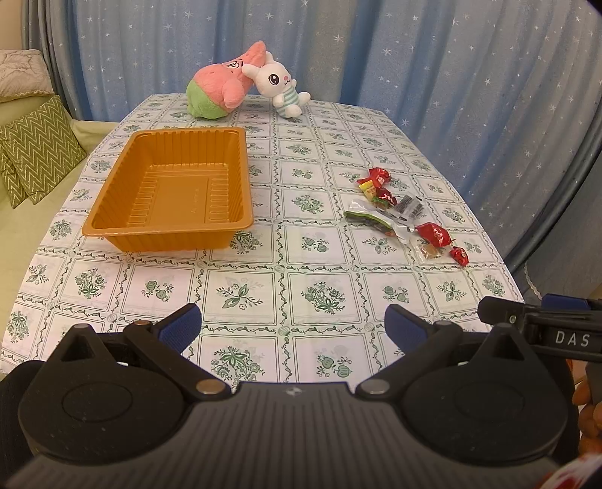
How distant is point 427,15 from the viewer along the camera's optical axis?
62.5 centimetres

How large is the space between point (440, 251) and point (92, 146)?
4.548ft

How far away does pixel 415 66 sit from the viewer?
0.784m

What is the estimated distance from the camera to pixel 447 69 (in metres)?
0.746

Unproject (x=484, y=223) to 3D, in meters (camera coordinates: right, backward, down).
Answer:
(0.973, -1.188, -0.075)

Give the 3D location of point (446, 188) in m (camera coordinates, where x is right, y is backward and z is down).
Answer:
(0.356, -0.574, -0.115)

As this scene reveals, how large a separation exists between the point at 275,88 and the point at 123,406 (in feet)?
2.304

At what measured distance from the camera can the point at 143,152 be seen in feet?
1.476

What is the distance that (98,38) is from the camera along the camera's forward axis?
78.1cm

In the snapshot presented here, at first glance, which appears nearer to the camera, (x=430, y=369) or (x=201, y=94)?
(x=430, y=369)

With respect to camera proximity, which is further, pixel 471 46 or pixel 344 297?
pixel 471 46

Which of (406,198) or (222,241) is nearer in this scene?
(222,241)

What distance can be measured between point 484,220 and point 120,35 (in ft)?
6.240

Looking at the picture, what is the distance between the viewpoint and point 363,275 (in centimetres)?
36.7

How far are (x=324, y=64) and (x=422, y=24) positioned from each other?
37.7 centimetres

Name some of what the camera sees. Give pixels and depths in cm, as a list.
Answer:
- table (301, 293): 33.6 cm

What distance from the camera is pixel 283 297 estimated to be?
1.081ft

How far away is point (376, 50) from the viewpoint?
2.521 feet
